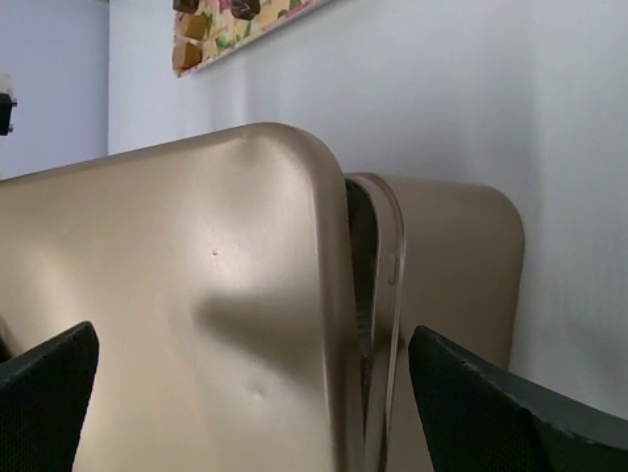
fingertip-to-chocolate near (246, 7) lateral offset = left by 0.8 centimetres
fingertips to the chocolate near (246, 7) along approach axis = 27.7 centimetres
